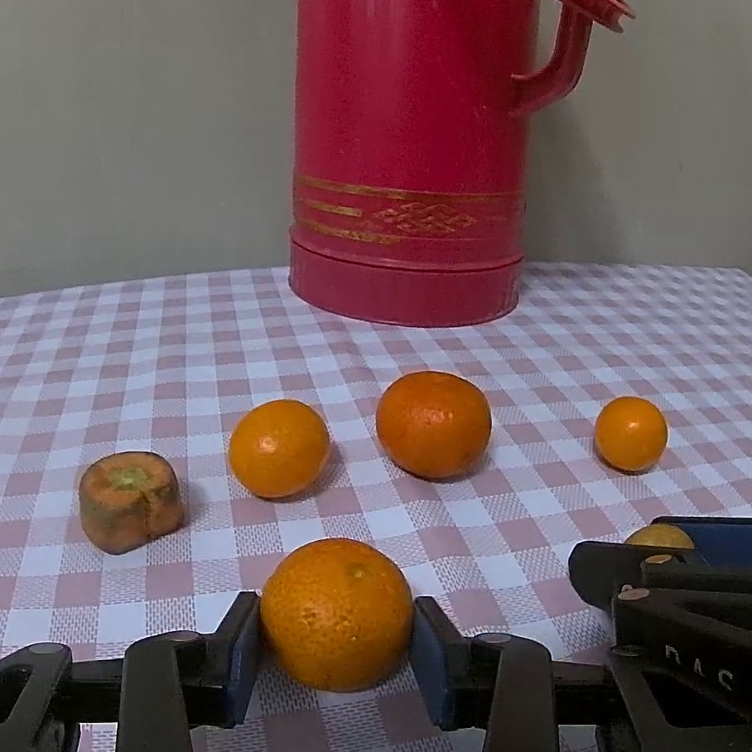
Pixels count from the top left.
If the arm drove the camera straight at either of the small orange fruit @ (x=280, y=441) or the large orange @ (x=335, y=605) at the same speed, which would leave more time to stop before impact?
A) the small orange fruit B) the large orange
Answer: A
Scanning the photo bottom row first and moving up, which gets encountered earlier, the small orange fruit @ (x=280, y=441) or the large orange @ (x=335, y=605)?
A) the small orange fruit B) the large orange
Answer: B
